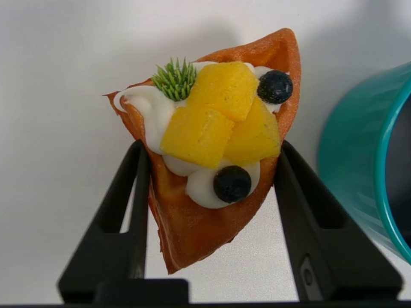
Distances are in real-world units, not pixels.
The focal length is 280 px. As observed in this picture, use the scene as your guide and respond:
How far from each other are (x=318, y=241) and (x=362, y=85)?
4.56 inches

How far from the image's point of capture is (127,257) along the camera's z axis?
0.246 feet

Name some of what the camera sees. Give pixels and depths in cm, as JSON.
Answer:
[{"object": "triangle bread", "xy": [208, 129], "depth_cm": 9.8}]

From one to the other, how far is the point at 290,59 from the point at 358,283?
86 mm

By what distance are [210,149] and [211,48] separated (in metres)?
0.098

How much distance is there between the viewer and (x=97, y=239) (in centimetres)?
8.0

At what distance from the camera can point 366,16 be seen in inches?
6.99

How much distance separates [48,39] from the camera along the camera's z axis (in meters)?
0.168

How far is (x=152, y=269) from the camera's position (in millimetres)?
177

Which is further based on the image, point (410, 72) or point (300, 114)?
point (300, 114)

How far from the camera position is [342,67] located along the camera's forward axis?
0.584ft

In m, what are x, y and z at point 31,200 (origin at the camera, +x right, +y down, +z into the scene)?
(-0.113, 0.030, 0.172)

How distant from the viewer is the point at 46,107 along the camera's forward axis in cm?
17.0

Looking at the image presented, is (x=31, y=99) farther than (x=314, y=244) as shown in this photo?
Yes

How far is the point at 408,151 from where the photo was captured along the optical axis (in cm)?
17.8

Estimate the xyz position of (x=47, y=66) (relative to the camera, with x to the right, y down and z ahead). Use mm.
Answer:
(-99, -55, 169)

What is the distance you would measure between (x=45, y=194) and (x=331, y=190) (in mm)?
175

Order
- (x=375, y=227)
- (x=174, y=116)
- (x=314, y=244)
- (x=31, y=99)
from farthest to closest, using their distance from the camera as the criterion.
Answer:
(x=31, y=99)
(x=375, y=227)
(x=174, y=116)
(x=314, y=244)
